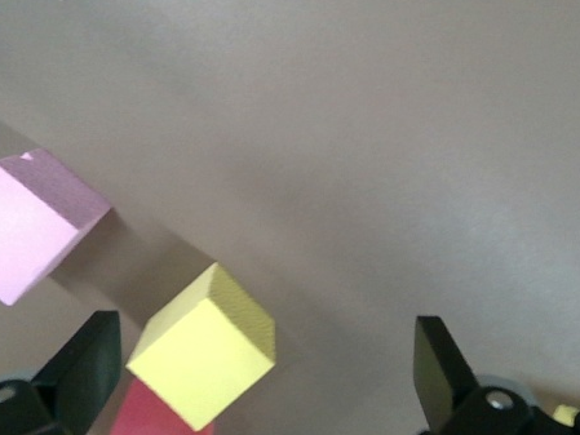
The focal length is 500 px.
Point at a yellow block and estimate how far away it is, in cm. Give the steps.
Location: (202, 346)
Opposite edges: (158, 394), (254, 301)
Size in the image = √((254 − 158)² + (394 − 301)²) = 134 px
Physical size ≈ 8.2 cm
Distance from the camera = focal length × physical size ÷ size in the image = 500 × 8.2 ÷ 134 = 30.6 cm
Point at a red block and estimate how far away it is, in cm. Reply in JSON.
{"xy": [156, 429], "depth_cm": 31.0}
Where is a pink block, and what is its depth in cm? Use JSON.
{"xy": [14, 226], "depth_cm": 27.8}
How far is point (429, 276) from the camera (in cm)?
35.5
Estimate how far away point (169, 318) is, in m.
0.312
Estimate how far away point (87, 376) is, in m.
0.127
